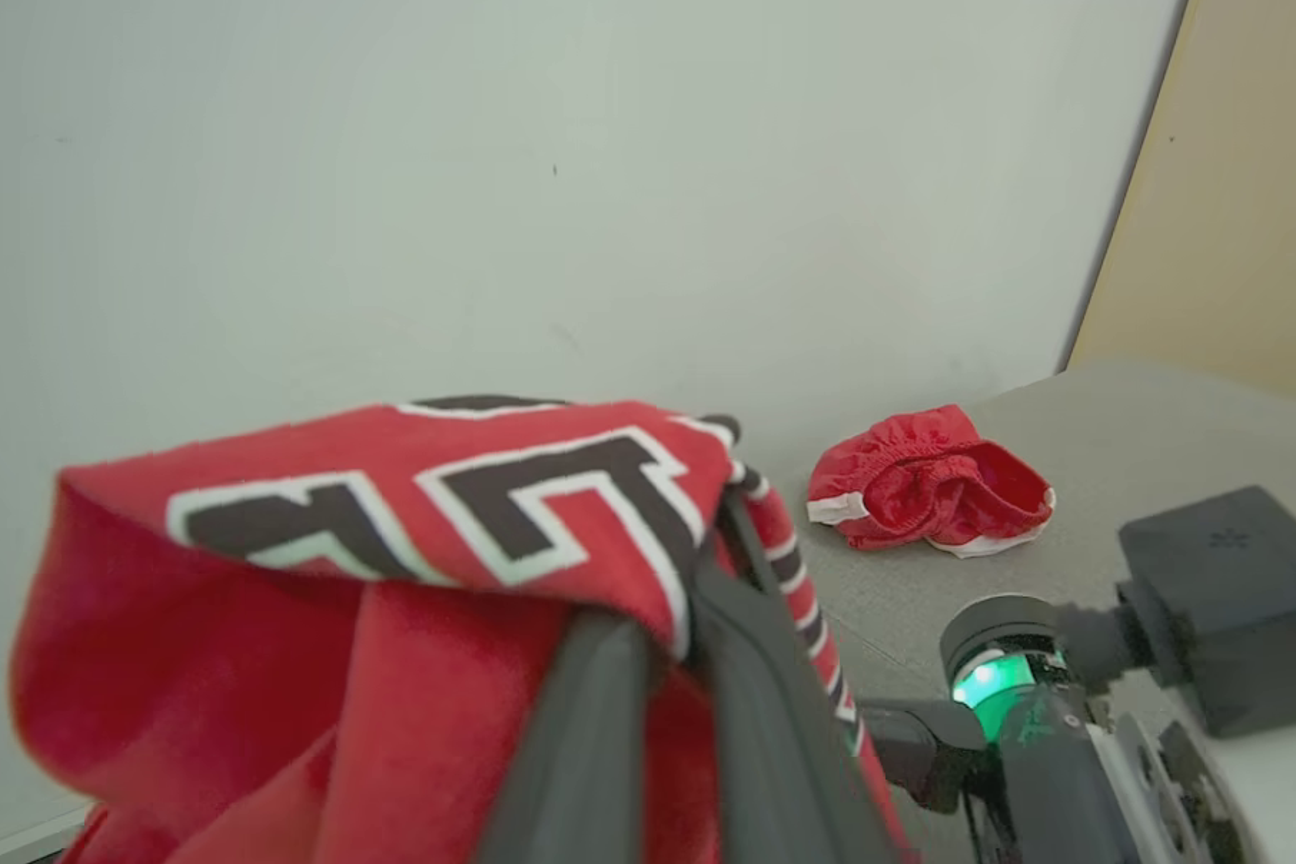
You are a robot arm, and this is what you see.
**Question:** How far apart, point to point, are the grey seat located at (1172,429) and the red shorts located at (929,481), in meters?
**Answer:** 0.449 m

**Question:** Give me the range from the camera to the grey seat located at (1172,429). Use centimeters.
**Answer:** 78.1 cm

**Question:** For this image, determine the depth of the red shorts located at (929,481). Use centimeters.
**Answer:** 54.0 cm

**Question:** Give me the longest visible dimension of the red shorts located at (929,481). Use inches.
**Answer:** 7.1 in

